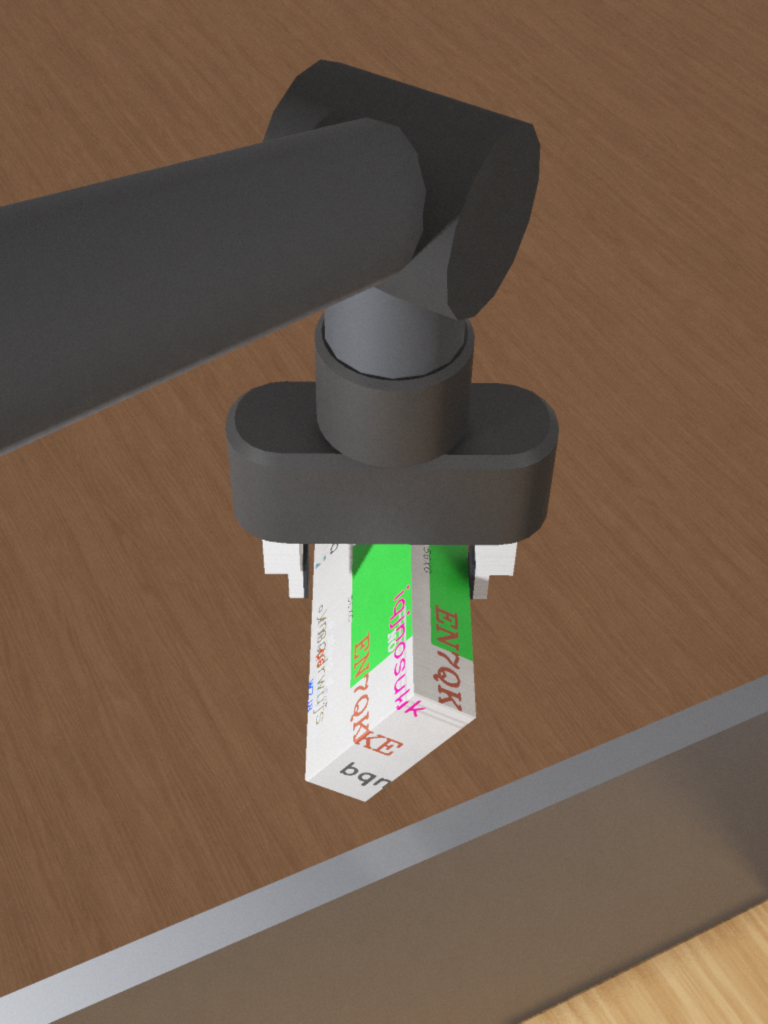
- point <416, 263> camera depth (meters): 0.51
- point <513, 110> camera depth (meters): 3.70
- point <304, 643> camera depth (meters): 2.32
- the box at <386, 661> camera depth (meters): 0.68
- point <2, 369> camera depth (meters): 0.33
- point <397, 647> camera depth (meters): 0.67
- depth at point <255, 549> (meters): 2.47
